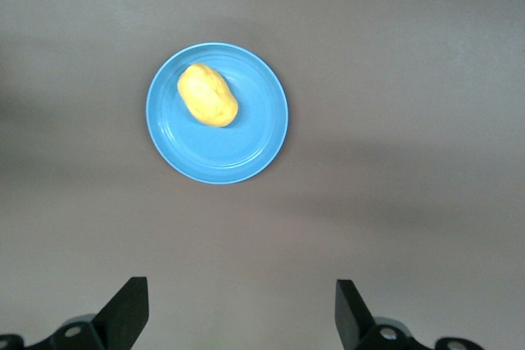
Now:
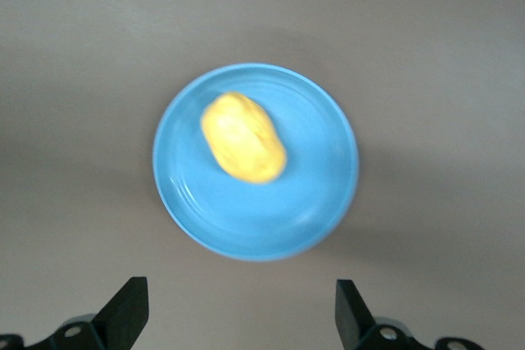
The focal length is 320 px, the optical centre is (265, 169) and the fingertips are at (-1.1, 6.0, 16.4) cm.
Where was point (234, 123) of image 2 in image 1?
[199, 83]
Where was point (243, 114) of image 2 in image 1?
[204, 77]
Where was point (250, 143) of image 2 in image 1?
[211, 97]
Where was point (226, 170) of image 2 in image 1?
[196, 117]
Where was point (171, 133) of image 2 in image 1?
[157, 95]
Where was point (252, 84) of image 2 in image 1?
[211, 57]
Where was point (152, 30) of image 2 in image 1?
[138, 23]
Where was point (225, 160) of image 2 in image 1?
[195, 109]
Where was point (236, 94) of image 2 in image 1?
[200, 64]
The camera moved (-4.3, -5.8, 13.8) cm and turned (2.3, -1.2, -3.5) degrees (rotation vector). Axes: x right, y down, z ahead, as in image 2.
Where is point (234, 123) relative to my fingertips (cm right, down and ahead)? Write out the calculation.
In image 1: (199, 83)
Lens distortion: small
Corrected for the turn = (199, 83) rotated by (-2.3, 1.2, 3.5) degrees = (211, 93)
Parallax in y = 93 - 123 = -30 px
Pixels from centre = 93 - 169 = -76 px
Depth = (focal length * move down - pixels from centre * move ahead) / parallax = (320 * (-5.8) - (-76) * 13.8) / (-30) = (-1856 - (-1048.8)) / (-30) = -807.2 / (-30) = 26.9 cm
Right of the camera = (x - centre x) * depth / focal length = (234 - 265) * 26.9 / 320 = -2.6 cm
Down from the camera = (y - centre y) * depth / focal length = (123 - 169) * 26.9 / 320 = -3.9 cm
From the fingertips = (right, down, depth) - fingertips = (-2.6, -3.9, 26.9) - (-1.1, 6.0, 16.4) = (-1.5, -9.9, 10.5) cm
Is that point where the fingertips would close? no
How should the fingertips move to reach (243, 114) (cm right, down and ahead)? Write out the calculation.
In image 1: (204, 77)
Lens distortion: small
Corrected for the turn = (204, 77) rotated by (-2.3, 1.2, 3.5) degrees = (217, 88)
Parallax in x = 217 - 243 = -26 px
Pixels from centre = 217 - 265 = -48 px
Depth = (focal length * move right - pixels from centre * move ahead) / parallax = (320 * (-4.3) - (-48) * 13.8) / (-26) = (-1376 - (-662.4)) / (-26) = -713.6 / (-26) = 27.4 cm
Right of the camera = (x - centre x) * depth / focal length = (243 - 265) * 27.4 / 320 = -1.9 cm
Down from the camera = (y - centre y) * depth / focal length = (114 - 169) * 27.4 / 320 = -4.7 cm
From the fingertips = (right, down, depth) - fingertips = (-1.9, -4.7, 27.4) - (-1.1, 6.0, 16.4) = (-0.8, -10.7, 11.0) cm
Is that point where the fingertips would close? no
